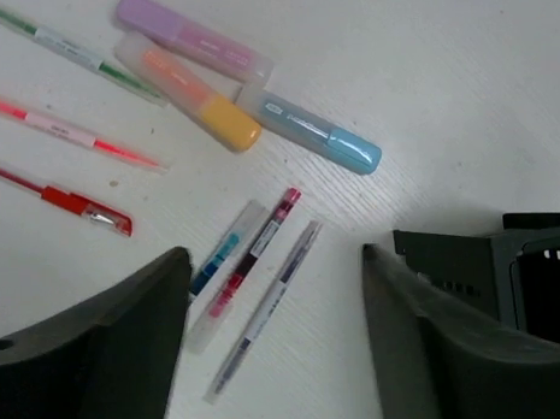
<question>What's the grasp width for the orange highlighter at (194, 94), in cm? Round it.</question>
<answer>3 cm</answer>
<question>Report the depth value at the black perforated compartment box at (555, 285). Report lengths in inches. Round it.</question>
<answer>13 in</answer>
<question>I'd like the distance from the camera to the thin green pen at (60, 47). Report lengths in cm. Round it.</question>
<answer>33 cm</answer>
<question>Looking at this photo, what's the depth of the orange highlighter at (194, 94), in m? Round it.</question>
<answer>0.34 m</answer>
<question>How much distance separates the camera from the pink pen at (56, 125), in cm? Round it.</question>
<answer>32 cm</answer>
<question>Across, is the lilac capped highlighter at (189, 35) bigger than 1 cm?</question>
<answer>Yep</answer>
